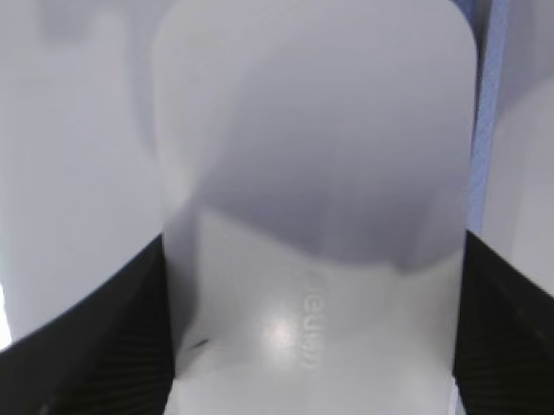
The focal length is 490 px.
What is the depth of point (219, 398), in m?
0.108
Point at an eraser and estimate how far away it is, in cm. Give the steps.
Location: (315, 132)
Edge pixels: (166, 196), (466, 196)
Span in pixels = 466 - 166 = 300 px
Actual span ≈ 6.0 cm
Depth = focal length * actual span / span in pixels = 490 * 6.0 / 300 = 9.8 cm
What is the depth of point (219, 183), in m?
0.098
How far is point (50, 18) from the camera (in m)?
0.116
